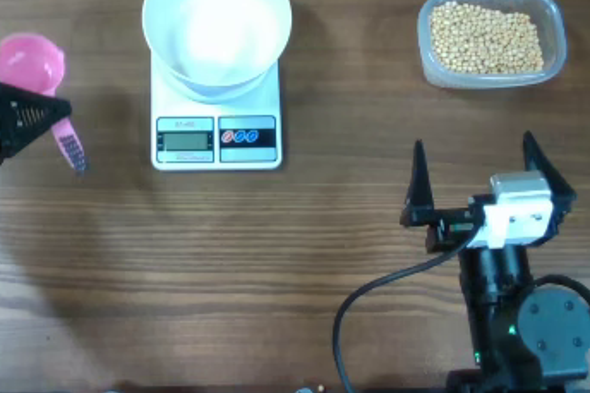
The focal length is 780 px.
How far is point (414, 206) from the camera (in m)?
0.692
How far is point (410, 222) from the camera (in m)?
0.705
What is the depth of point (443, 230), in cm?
68.1
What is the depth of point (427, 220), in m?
0.701
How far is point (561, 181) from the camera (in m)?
0.685
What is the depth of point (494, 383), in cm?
64.2
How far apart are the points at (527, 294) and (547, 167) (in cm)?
15.2
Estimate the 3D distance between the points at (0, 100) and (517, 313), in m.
0.488
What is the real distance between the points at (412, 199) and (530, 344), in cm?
16.1
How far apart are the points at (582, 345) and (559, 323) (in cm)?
2.1
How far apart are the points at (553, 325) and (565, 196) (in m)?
0.137
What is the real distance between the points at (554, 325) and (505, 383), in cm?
7.1
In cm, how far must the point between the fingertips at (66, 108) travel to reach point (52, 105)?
1.7
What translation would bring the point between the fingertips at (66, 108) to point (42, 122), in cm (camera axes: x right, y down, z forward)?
-2.0, 1.4, -2.5
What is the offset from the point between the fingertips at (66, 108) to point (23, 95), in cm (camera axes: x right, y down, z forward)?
-3.9, -1.3, -2.7
